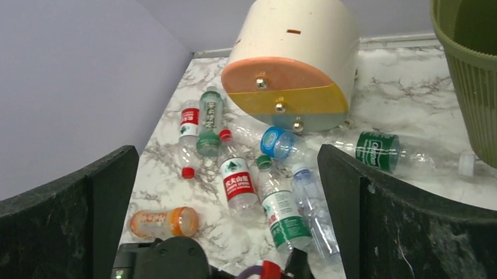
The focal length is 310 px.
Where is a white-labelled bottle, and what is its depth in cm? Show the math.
Location: (291, 236)
Edge pixels: (263, 210), (294, 198)
Apparent size = √((294 - 263)² + (210 - 198)²) = 33 px
Actual size ≈ 6.0 cm
Depth = focal length × actual size / apparent size = 310 × 6.0 / 33 = 56.4 cm
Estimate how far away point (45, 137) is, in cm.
80.5
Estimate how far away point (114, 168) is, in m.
0.121
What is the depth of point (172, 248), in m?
0.290
